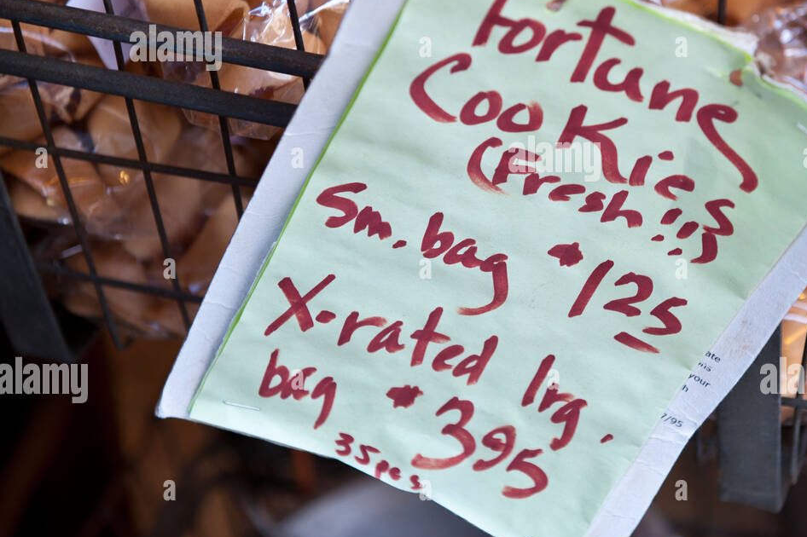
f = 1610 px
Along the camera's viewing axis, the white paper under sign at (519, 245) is 64.1 centimetres out.
